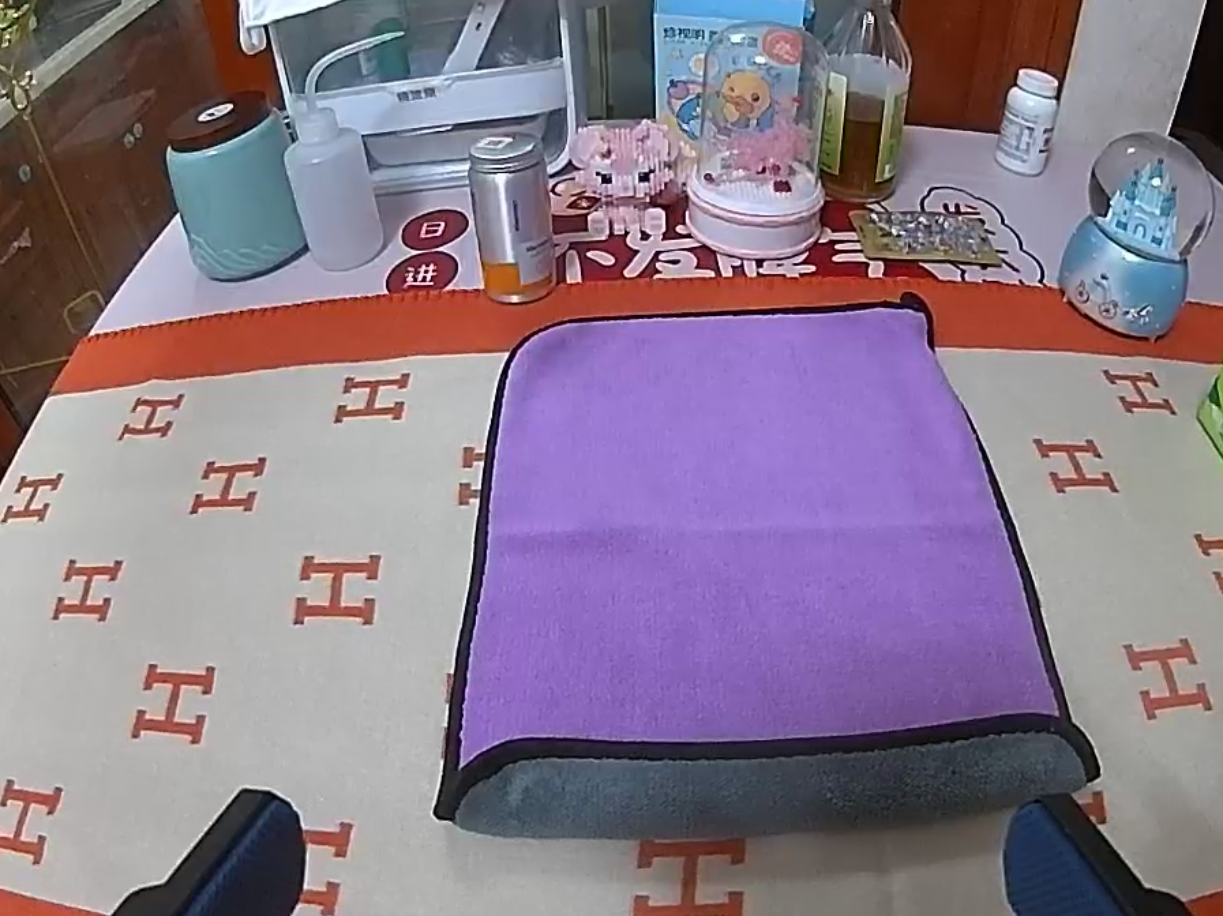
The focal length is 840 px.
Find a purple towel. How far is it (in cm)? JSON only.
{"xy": [753, 582], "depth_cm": 42.0}
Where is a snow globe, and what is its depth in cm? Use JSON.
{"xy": [753, 188], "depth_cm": 57.5}
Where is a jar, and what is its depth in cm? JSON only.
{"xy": [1032, 102], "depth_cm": 64.0}
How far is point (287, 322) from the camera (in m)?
0.57
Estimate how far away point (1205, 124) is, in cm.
254.7
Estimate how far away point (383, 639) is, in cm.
40.8
